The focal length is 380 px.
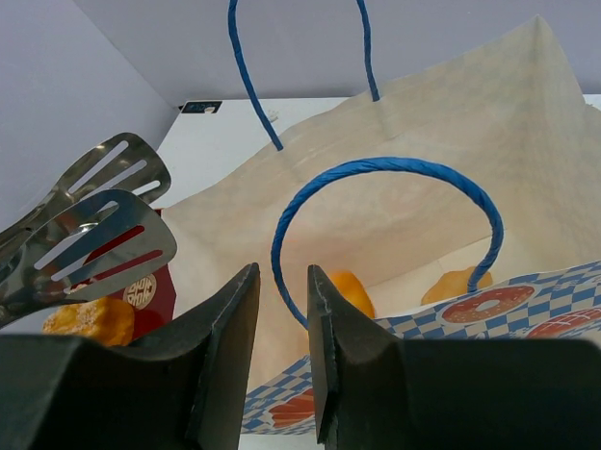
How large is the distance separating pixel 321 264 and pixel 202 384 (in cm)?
31.1

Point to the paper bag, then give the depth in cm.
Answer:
[423, 187], 34.5 cm

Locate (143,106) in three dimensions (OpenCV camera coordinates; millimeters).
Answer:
(-354, -267, 844)

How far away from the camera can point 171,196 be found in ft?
2.402

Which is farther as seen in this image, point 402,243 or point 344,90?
point 344,90

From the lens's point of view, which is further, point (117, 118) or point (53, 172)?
point (117, 118)

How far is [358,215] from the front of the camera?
34.5cm

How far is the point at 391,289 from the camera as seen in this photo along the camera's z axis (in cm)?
46.0

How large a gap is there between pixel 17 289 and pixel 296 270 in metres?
0.240

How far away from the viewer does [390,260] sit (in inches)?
16.65

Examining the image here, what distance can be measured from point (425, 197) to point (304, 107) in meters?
0.403

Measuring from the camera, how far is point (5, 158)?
632 millimetres

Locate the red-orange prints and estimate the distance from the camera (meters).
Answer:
(486,306), 0.191 meters

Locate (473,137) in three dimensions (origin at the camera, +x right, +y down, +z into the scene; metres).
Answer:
(0.144, -0.073, 0.314)

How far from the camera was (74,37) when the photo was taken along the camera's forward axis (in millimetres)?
704

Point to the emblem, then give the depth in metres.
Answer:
[141, 290], 0.636 metres

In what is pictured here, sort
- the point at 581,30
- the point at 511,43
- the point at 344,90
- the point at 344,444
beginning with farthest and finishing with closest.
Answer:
the point at 344,90 > the point at 581,30 > the point at 511,43 > the point at 344,444

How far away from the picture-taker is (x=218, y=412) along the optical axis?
8.0 cm

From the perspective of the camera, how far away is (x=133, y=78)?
81.6 centimetres

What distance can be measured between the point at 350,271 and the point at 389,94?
195 mm

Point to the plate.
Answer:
(167, 304)
